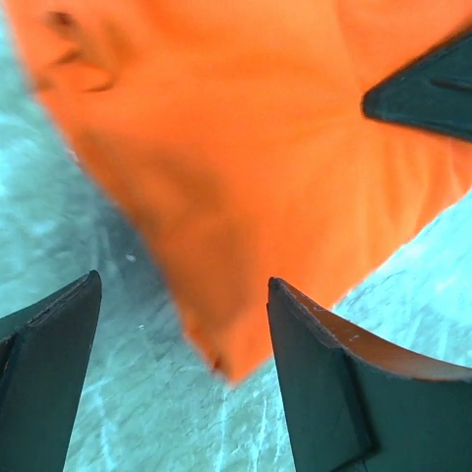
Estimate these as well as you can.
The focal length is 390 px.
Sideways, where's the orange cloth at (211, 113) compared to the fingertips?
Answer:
Right 11 mm
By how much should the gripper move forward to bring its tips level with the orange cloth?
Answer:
Approximately 76 mm
